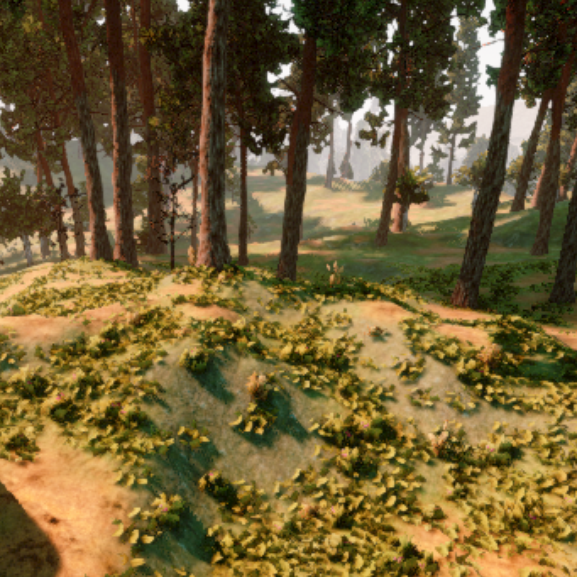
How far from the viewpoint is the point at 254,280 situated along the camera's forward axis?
16981 millimetres

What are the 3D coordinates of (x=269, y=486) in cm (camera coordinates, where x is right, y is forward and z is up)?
(-40, 1093, -417)

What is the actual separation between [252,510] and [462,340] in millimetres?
7579

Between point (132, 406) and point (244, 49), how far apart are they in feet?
98.2

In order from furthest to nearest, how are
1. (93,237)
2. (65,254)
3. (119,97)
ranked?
(65,254)
(119,97)
(93,237)

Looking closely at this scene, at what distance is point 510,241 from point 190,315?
121ft

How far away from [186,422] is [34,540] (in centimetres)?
406

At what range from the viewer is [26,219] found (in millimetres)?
55483

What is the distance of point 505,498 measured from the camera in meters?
11.1

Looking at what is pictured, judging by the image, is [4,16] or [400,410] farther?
[4,16]

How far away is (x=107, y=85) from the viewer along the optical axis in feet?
223

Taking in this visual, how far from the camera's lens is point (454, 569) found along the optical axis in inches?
364

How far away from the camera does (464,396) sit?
13.1m

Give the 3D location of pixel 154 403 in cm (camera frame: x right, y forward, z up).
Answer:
(-290, 1123, -250)

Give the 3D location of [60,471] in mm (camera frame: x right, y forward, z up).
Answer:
(-4245, 9336, -3398)

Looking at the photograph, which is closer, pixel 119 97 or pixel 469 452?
pixel 469 452

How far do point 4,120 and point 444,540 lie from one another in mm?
58663

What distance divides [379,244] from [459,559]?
127 ft

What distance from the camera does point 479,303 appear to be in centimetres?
2321

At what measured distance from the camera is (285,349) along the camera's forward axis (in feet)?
45.0

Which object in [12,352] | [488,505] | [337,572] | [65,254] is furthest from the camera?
[65,254]

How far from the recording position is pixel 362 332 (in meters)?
15.0
